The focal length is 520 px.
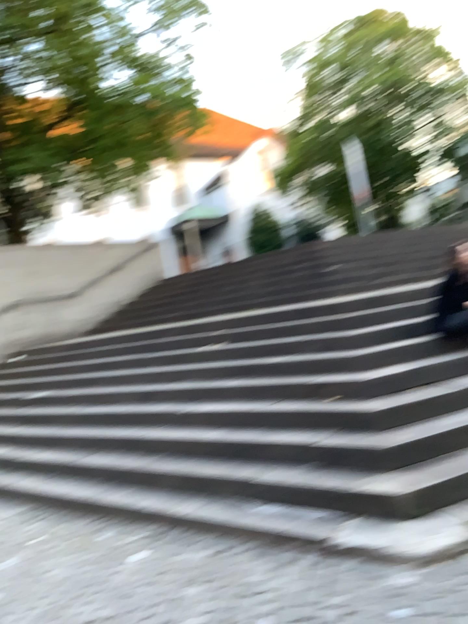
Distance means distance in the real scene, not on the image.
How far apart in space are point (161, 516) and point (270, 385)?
58.2 inches

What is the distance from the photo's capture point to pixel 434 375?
13.3 ft

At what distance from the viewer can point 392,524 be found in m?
2.83

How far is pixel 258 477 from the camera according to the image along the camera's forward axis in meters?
3.62

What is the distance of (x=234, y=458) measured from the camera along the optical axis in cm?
394

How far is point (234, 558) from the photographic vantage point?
2922mm

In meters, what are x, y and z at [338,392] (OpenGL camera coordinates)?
(0.83, -0.69, -4.13)

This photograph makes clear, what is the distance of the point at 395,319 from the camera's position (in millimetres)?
4949

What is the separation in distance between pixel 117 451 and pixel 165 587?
209 centimetres

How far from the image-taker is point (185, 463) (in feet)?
13.8

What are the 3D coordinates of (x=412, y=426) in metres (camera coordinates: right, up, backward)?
(1.18, -0.80, -3.45)

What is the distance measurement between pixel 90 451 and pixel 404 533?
10.1ft

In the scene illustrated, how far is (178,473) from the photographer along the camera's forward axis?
4.14 metres

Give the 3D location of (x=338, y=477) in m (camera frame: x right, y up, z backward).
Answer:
(0.66, -1.07, -3.25)

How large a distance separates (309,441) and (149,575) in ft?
4.46

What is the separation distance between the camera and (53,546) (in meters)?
3.59

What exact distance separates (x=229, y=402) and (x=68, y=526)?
1.60 metres
